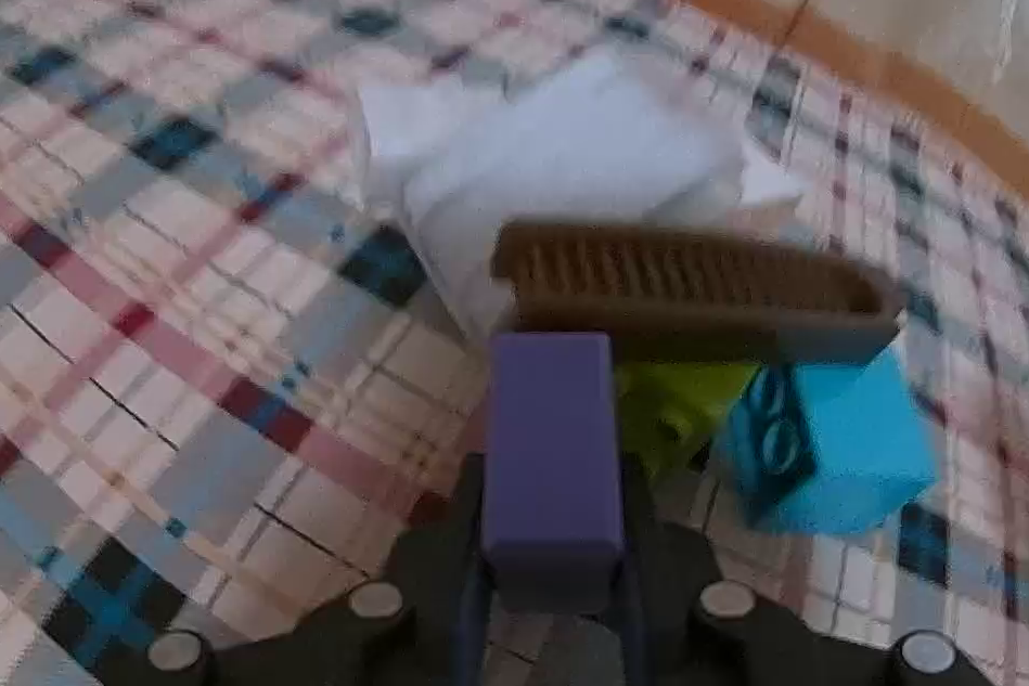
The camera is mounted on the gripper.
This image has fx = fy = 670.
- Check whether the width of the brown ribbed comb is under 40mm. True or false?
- True
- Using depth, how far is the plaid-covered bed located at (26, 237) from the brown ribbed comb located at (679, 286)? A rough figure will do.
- 166mm
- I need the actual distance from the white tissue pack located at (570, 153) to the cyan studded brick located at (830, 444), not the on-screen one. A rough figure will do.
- 88mm
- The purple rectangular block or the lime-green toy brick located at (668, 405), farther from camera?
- The lime-green toy brick
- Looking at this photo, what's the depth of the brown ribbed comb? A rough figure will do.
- 127mm
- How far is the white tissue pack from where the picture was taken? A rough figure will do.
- 152mm
